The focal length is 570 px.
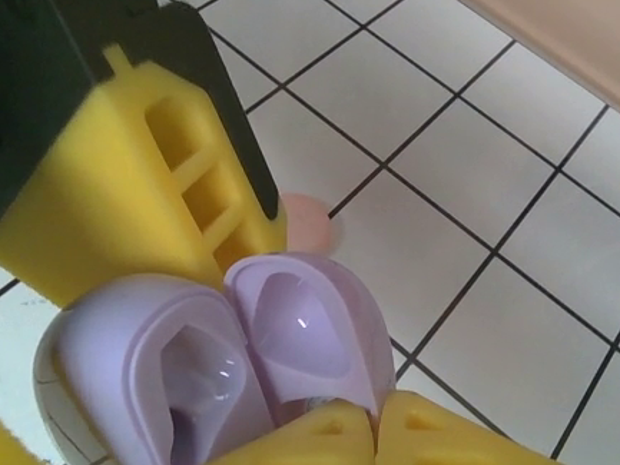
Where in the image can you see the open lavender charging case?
(171,371)

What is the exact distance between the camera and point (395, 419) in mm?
80

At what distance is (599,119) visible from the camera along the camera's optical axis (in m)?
0.455

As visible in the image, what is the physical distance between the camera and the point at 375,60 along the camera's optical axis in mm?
454

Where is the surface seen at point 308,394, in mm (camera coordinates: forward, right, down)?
(88, 0, 25)

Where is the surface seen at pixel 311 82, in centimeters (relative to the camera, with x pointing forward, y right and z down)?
(43.5, 0.2, -11.6)

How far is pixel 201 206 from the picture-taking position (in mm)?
94

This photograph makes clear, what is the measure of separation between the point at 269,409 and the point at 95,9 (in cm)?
6.5

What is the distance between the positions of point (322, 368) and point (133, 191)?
0.038m

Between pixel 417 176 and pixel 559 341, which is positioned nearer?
pixel 559 341

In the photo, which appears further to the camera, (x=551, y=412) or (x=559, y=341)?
(x=559, y=341)

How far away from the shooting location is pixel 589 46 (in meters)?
0.476

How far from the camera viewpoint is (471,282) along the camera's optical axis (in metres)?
0.369

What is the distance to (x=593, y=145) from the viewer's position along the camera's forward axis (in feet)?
1.444

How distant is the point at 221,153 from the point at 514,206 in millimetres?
349

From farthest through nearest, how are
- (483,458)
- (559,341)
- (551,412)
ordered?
(559,341) > (551,412) > (483,458)

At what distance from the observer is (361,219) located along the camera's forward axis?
38.2 centimetres

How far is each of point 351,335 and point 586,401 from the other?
320 mm
